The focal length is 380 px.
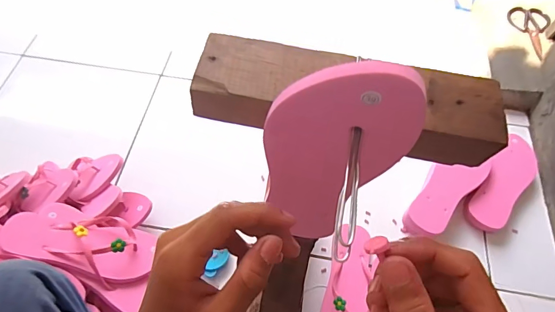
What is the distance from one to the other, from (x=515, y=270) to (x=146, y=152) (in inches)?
32.56

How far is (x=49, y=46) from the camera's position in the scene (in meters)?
1.045

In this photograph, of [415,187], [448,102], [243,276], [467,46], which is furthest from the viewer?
[467,46]

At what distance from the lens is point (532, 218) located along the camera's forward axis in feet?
2.706

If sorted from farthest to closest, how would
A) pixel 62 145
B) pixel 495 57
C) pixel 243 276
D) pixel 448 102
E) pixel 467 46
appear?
pixel 62 145 > pixel 467 46 > pixel 495 57 > pixel 448 102 > pixel 243 276

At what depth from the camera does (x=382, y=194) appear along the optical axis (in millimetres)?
826

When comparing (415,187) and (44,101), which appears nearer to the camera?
(415,187)

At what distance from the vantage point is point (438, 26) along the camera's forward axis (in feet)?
3.735

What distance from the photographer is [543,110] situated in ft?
2.954

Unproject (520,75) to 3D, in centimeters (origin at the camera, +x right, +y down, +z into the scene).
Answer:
(58.8, -19.7, 93.9)

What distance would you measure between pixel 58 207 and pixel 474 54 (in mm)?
1073

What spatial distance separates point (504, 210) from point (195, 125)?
715 millimetres

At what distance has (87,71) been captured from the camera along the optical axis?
1.189 meters

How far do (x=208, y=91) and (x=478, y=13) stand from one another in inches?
42.50

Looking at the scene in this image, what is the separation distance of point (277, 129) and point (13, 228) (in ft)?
1.750

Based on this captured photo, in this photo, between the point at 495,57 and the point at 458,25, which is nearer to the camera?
the point at 495,57

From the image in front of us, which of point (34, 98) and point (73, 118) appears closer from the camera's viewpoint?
point (34, 98)

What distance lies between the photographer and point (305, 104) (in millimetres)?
238

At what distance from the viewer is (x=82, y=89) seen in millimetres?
1191

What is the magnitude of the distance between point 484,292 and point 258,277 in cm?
11.9

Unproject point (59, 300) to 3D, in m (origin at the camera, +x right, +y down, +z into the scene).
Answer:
(-0.218, 0.143, 0.377)

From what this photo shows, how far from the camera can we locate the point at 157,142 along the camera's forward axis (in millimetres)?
922

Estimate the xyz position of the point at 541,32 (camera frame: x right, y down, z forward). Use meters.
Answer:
(0.667, -0.315, 0.972)
